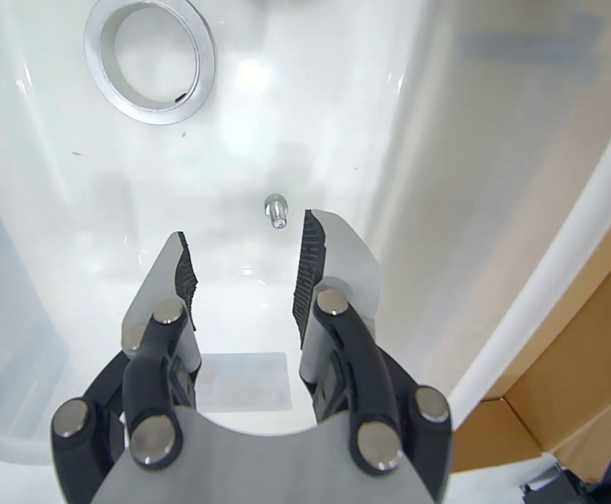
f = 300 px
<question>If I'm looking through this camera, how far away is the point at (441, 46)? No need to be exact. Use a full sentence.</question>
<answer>Measured from the camera, the point at (441, 46) is 129 millimeters away.</answer>
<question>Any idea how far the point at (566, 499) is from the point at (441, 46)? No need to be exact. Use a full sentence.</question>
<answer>Between the point at (566, 499) and the point at (441, 46), the distance is 4416 millimeters.</answer>
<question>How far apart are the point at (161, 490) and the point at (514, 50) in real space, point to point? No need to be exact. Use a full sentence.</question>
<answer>A straight line from the point at (161, 490) to the point at (514, 50) would be 153 millimeters long.</answer>
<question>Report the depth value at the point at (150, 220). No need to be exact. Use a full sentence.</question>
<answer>As far as I can tell, the point at (150, 220) is 159 millimeters from the camera.</answer>
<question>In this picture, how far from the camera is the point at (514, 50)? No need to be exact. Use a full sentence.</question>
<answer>Seen from the camera, the point at (514, 50) lies at a depth of 99 millimeters.</answer>
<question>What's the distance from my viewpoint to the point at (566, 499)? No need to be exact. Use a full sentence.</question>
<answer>Seen from the camera, the point at (566, 499) lies at a depth of 2887 millimeters.</answer>
